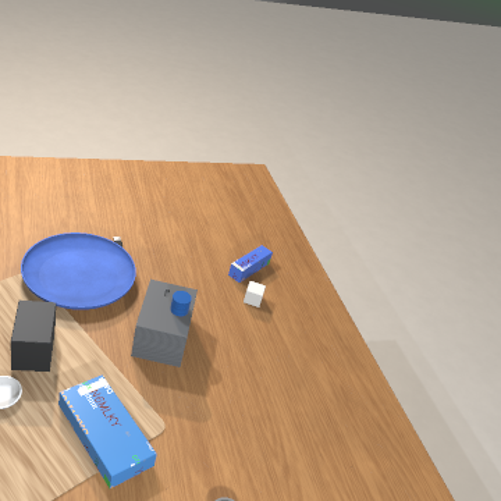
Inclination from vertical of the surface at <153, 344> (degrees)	0
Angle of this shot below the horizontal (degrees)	37
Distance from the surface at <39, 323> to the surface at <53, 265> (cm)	19.9
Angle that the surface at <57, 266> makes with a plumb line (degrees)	90
